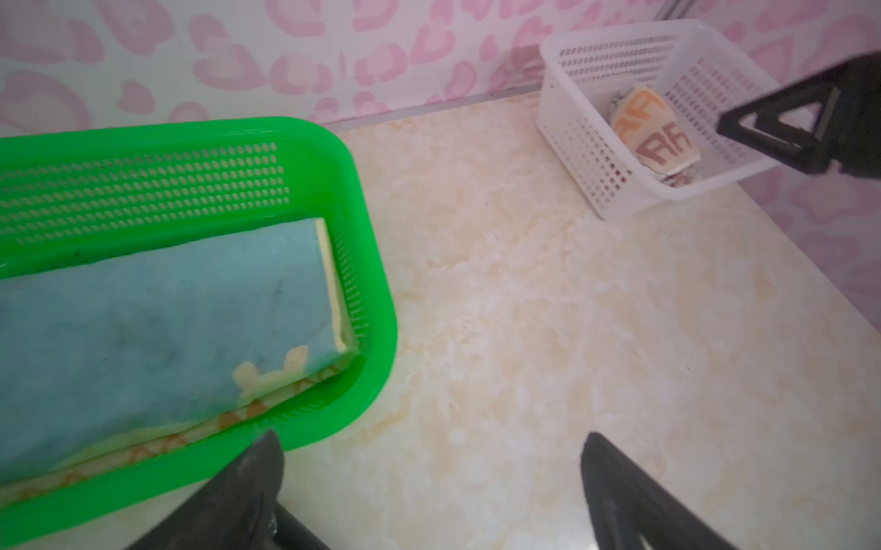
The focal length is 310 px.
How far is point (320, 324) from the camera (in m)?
0.255
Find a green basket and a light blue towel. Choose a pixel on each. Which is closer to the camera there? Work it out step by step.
Green basket: pixel (102, 193), depth ~ 28.0 cm
Light blue towel: pixel (139, 340), depth ~ 24.2 cm
Compare the depths: 24.2 < 28.0
Answer: light blue towel
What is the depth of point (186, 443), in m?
0.238
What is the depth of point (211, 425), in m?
0.242
